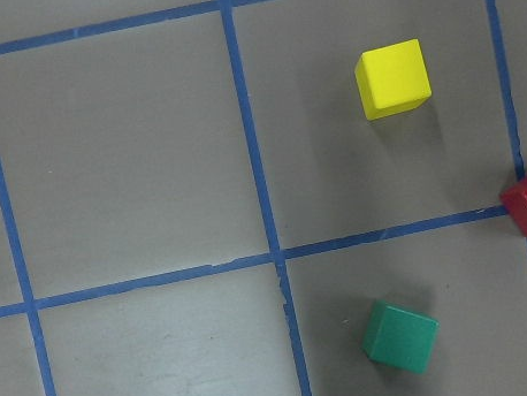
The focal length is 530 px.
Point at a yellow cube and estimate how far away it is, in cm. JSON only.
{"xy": [391, 74], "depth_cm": 44.0}
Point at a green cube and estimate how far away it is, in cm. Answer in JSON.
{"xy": [402, 335], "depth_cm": 46.6}
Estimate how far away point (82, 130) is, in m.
0.493
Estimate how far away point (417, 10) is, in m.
0.471
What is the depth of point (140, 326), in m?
0.507
